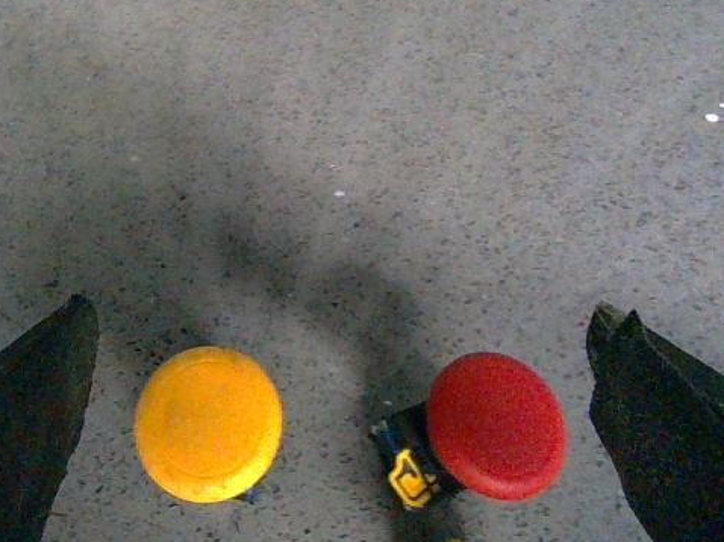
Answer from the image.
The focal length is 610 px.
Before approaching the small domed plastic yellow button near column 209, row 424, the arm must first move twenty-seven millimetres to the left and fifty-four millimetres down.
Before approaching the round-capped red button near column 496, row 424, the arm must first move forty-seven millimetres to the right and sixty-two millimetres down.
The along-axis distance from the fingertips to the round-capped red button near column 496, row 424 works out to twenty-eight millimetres.
The estimated depth of the small domed plastic yellow button near column 209, row 424 from the camera is one hundred forty-seven millimetres.
